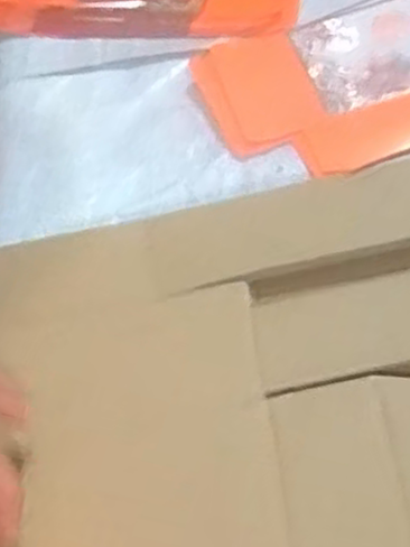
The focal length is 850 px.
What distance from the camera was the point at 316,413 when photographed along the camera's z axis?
420 millimetres

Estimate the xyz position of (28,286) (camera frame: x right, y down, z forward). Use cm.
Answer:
(-9.4, 0.5, 47.8)

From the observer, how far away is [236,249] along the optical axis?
45.9cm

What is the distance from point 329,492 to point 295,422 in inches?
1.40

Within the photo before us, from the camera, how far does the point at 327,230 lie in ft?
1.50

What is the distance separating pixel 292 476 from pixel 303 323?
74 mm

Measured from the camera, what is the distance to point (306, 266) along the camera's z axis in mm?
462

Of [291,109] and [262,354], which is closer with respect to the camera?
[262,354]

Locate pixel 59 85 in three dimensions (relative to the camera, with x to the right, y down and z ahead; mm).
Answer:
(-110, -142, 648)

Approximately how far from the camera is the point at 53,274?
47.7cm

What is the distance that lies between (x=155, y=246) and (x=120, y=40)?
10.39 inches

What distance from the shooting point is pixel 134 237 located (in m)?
0.48

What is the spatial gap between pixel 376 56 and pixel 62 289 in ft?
0.97

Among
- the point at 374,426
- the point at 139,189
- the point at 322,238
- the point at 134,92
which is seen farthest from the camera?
the point at 134,92

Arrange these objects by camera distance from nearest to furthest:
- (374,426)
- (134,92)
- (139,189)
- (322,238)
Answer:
(374,426) → (322,238) → (139,189) → (134,92)

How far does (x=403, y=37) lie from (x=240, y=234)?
25.9 centimetres

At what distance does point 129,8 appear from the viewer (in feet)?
2.20

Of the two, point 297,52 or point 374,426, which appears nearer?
point 374,426

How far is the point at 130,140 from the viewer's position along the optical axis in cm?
60.3

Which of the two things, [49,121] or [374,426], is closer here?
[374,426]

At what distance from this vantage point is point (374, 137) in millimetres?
579

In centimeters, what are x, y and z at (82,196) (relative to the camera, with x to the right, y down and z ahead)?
(-8.1, -5.1, 57.7)

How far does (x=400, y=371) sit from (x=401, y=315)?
1.16 inches
